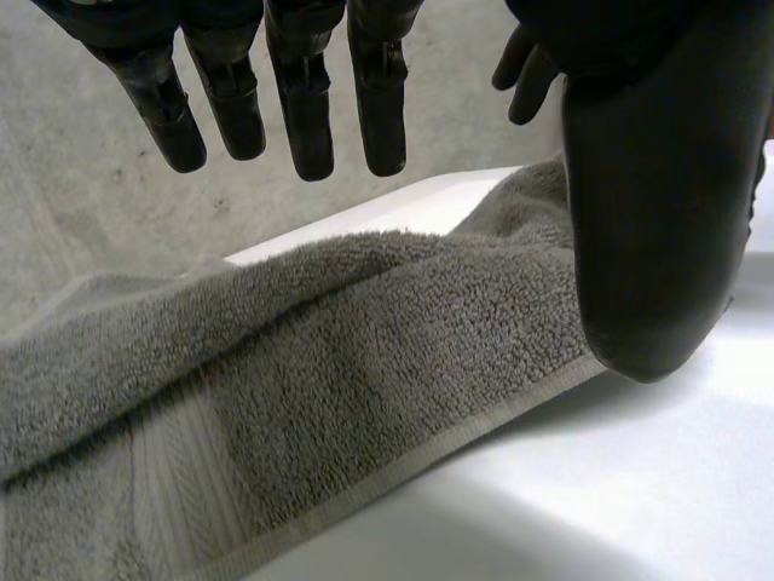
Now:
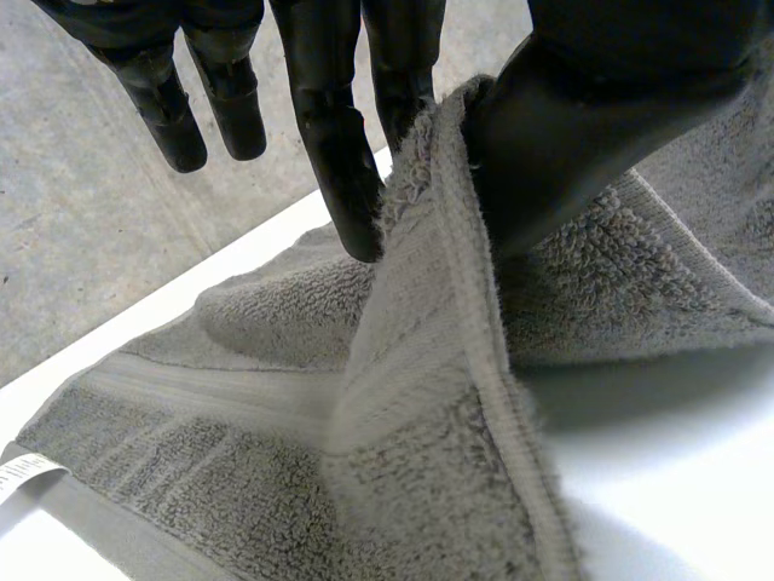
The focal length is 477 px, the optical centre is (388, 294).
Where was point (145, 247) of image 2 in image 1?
[8, 293]
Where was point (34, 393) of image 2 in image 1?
out of view
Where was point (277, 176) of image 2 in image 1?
[188, 235]
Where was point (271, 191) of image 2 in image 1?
[180, 252]
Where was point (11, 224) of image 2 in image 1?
out of view
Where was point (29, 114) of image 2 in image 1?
out of view
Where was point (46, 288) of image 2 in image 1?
out of view
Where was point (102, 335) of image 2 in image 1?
out of view
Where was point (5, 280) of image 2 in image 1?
out of view
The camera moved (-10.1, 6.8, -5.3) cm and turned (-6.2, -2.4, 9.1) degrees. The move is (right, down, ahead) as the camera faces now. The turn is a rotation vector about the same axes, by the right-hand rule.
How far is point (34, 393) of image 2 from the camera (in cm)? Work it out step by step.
Same point in image 1: out of view, so can't triangulate
Depth ≈ 49.1 cm
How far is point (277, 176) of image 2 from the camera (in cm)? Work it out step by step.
Same point in image 1: (188, 235)
Lens distortion: small
With the camera's turn undone = (188, 235) rotated by (6.2, 2.4, -9.1) degrees = (197, 214)
Disparity in x = 197 - 277 = -80 px
Pixels from centre = 197 - 388 = -191 px
Depth = (focal length × move right - pixels from centre × move ahead) / disparity = (477 × (-10.1) - (-191) × (-5.3)) / (-80) = (-4817.7 - 1012.3) / (-80) = -5830 / (-80) = 72.9 cm
